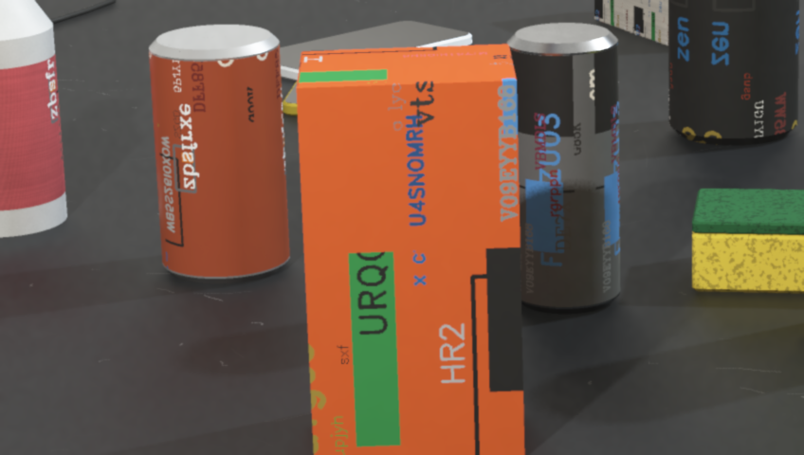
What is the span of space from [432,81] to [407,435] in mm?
151

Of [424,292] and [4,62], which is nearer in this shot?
[424,292]

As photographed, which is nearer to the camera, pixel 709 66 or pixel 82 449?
pixel 82 449

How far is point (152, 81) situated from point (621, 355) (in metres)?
0.286

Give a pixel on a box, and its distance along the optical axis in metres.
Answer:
(412, 249), 1.023 metres

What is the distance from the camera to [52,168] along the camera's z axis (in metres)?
1.387

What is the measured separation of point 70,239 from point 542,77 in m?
0.316

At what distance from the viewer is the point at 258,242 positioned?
4.210ft

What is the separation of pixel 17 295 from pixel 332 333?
299mm

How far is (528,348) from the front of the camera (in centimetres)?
117.9

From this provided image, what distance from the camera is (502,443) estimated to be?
3.436 ft

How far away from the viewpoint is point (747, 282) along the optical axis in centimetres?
124.2

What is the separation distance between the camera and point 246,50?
1.256 metres

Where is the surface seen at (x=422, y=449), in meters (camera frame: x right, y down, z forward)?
(0.008, 0.092, 1.048)

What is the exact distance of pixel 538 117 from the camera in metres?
1.194

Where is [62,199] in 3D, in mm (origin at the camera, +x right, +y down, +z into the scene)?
(-188, -15, 1401)

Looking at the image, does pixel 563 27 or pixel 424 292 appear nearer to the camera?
pixel 424 292

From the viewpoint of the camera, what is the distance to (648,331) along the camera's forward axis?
1196 mm
